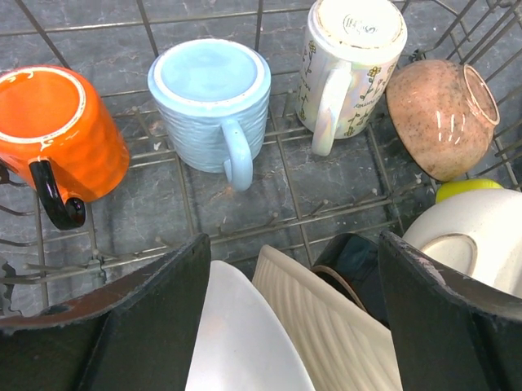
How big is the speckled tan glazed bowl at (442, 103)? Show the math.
Real size ≈ 11.5 cm
Edge pixels: (415, 62), (473, 164)
Size in pixels = √((473 − 415)² + (164 − 62)²) = 117 px
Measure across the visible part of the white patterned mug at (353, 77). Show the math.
Real size ≈ 8.0 cm
Edge pixels: (300, 70), (386, 82)
Size in pixels = √((386 − 300)² + (82 − 70)²) = 87 px
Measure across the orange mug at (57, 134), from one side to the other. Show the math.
Real size ≈ 8.5 cm
Edge pixels: (14, 172), (101, 98)
Size in pixels = √((101 − 14)² + (172 − 98)²) = 114 px
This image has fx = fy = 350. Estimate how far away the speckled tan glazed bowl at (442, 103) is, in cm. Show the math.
Distance = focal length × real size / size in pixels = 350 × 11.5 / 117 = 34.4 cm
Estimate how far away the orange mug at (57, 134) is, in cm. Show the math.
Distance = focal length × real size / size in pixels = 350 × 8.5 / 114 = 26.1 cm
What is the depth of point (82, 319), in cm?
6.3
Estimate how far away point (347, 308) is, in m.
0.18
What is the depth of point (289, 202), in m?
0.40
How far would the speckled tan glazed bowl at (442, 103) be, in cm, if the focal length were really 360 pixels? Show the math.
Distance = focal length × real size / size in pixels = 360 × 11.5 / 117 = 35.4 cm
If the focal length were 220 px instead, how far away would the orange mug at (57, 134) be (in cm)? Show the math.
Distance = focal length × real size / size in pixels = 220 × 8.5 / 114 = 16.4 cm
